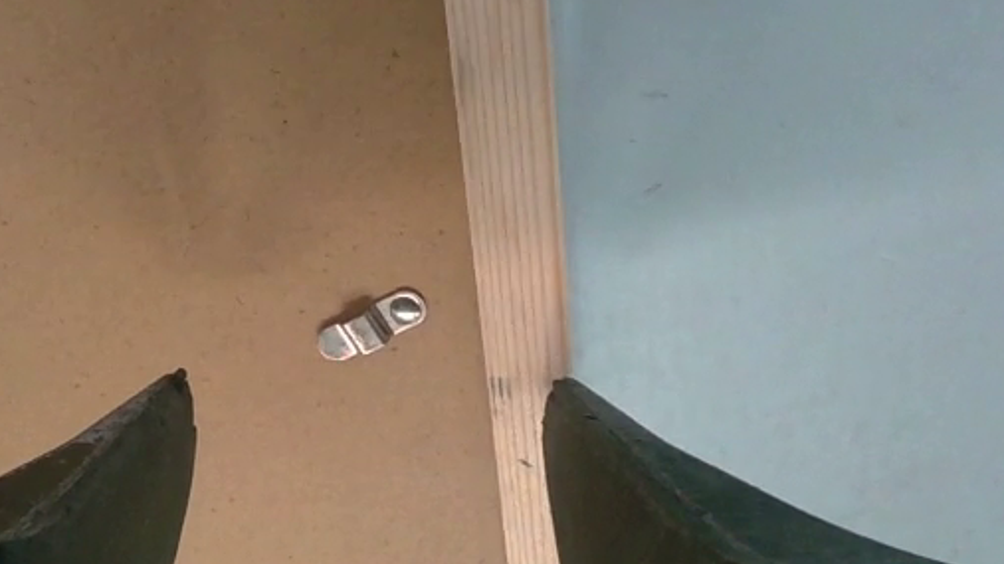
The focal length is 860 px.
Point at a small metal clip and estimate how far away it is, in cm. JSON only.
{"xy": [359, 335], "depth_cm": 17.7}
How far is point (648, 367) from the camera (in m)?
0.171
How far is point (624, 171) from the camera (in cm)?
15.4
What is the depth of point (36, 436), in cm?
20.5
